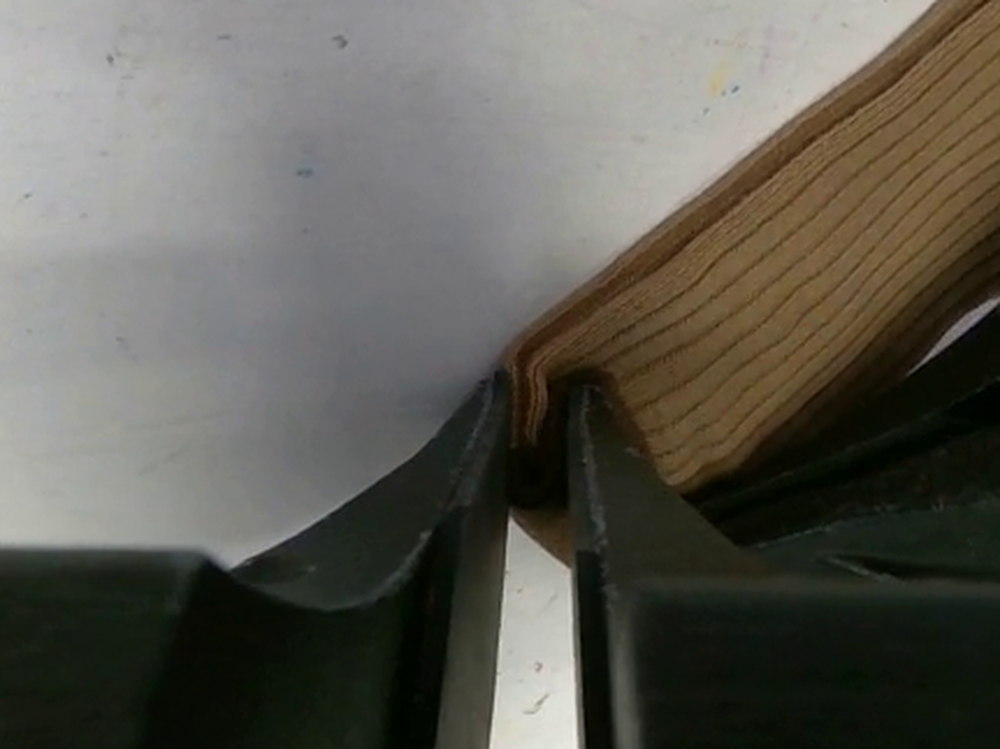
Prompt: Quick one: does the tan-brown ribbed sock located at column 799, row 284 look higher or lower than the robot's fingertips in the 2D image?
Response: higher

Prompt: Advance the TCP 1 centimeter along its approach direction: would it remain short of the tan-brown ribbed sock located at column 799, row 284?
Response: yes

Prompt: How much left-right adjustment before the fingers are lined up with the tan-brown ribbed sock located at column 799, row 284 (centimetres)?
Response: 4.6 centimeters to the right

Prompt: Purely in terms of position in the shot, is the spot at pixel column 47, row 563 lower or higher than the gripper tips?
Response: lower

